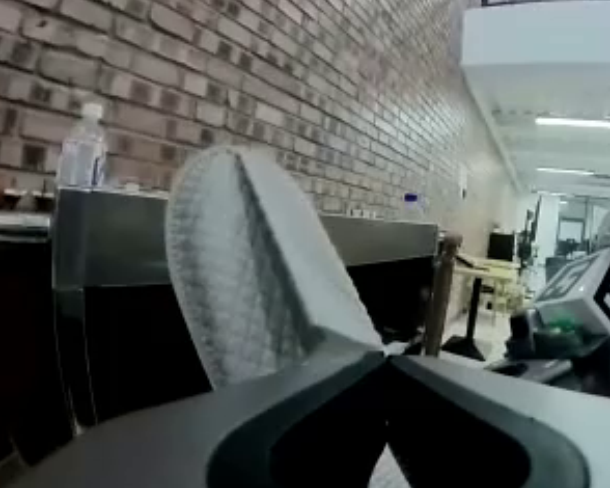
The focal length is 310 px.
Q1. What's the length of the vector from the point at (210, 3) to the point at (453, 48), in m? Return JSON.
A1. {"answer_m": 2.130}

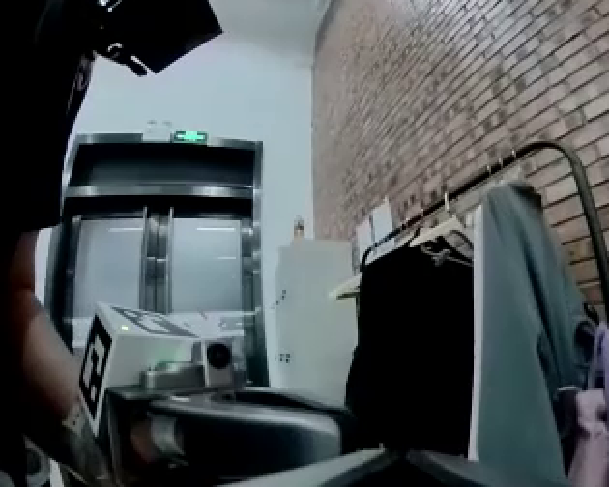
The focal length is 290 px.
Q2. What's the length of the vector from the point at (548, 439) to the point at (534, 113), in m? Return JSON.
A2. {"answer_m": 0.935}

